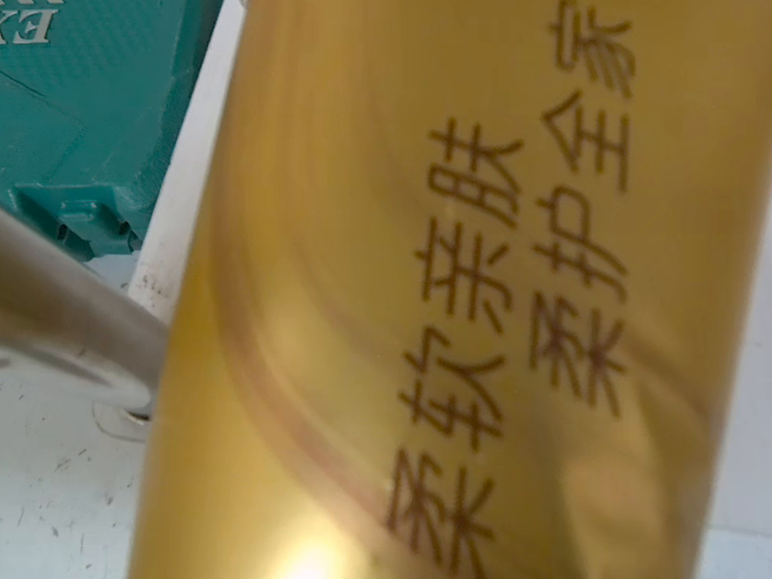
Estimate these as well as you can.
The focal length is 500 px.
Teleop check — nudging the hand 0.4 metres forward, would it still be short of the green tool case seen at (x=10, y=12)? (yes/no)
No.

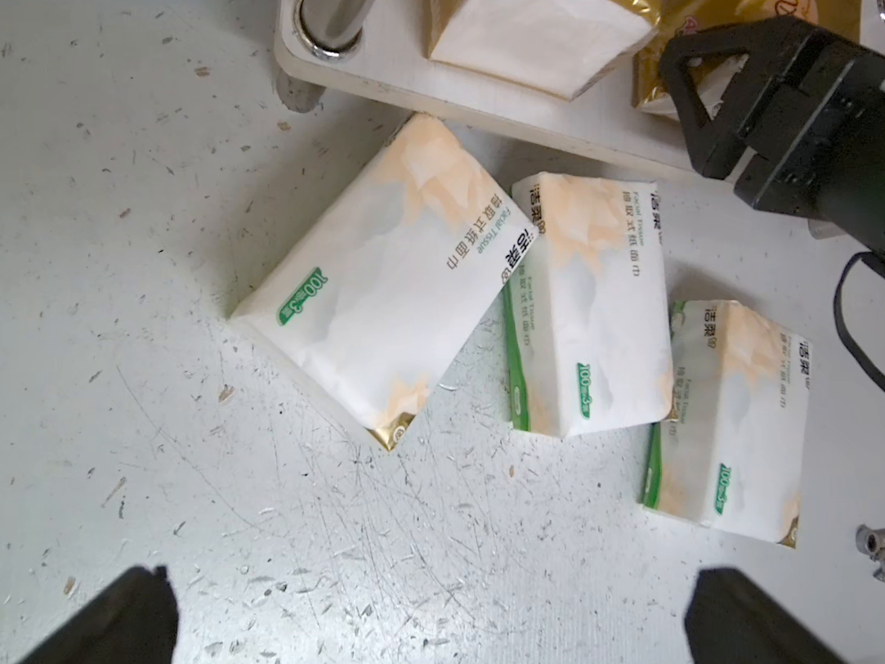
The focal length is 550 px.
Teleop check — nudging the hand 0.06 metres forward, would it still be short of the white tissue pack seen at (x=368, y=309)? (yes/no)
Yes.

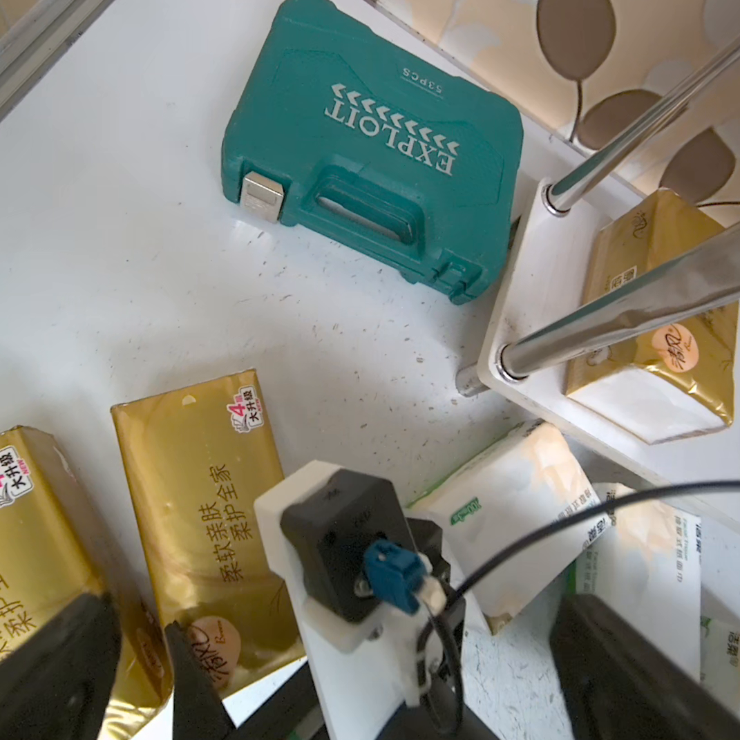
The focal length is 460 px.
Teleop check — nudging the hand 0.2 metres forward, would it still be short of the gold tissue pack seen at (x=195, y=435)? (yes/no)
No.

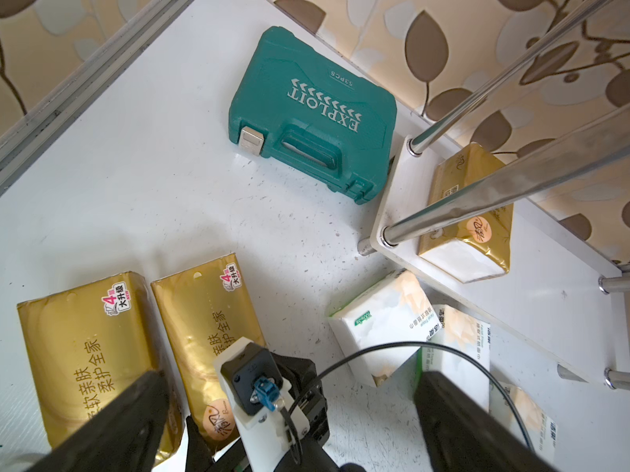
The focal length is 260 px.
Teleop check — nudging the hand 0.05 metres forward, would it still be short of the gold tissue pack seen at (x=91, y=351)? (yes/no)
Yes.

